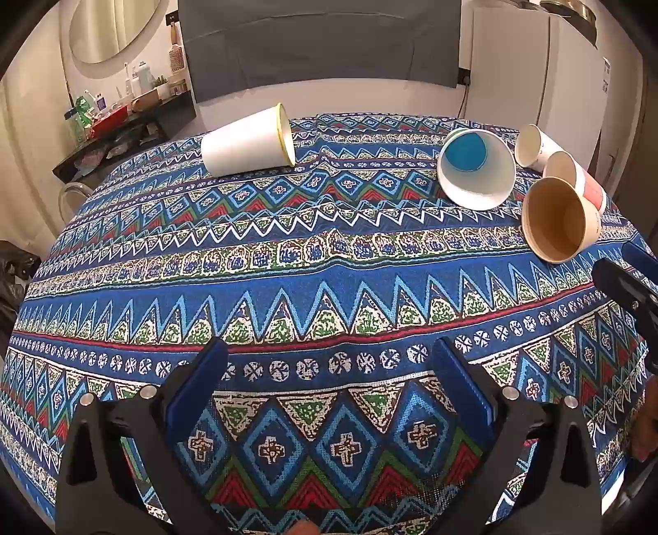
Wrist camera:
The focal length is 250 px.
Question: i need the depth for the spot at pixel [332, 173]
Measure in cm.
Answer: 24.6 cm

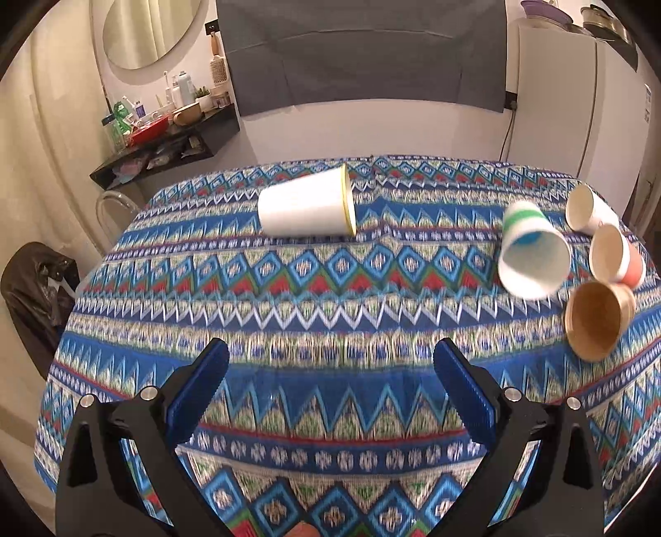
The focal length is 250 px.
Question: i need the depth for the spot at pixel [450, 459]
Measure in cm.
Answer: 11.6 cm

